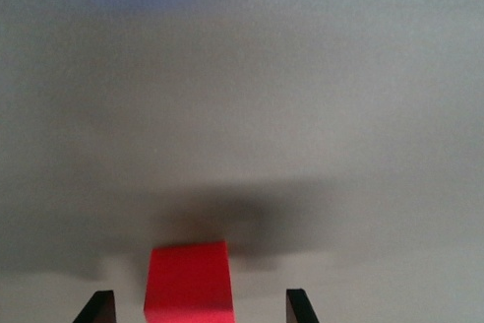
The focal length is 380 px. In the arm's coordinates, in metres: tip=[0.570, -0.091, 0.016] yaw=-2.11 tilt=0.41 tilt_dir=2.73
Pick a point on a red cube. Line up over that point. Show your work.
Red cube: pixel (191, 300)
Going straight down, the gripper lands at: (200, 303)
Error right in the image ≈ -0.003 m
Error up in the image ≈ 0.015 m
Image right, in the arm's axes = (cos(yaw), sin(yaw)) = (cos(-2.11), sin(-2.11)) = (-0.513, -0.858)
Image up, in the arm's axes = (-sin(yaw), cos(yaw)) = (0.858, -0.513)
Move = error right × image right + error up × image up = -0.003 × (-0.513, -0.858) + 0.015 × (0.858, -0.513) = (0.014, -0.005) m
Goal = tip + move = (0.570, -0.091) + (0.014, -0.005) = (0.584, -0.096) m
Distance to move = √(0.014² + (-0.005)²) = 0.015 m
Lined up already (within 0.02 m)? 0.015 < 0.02, so yes
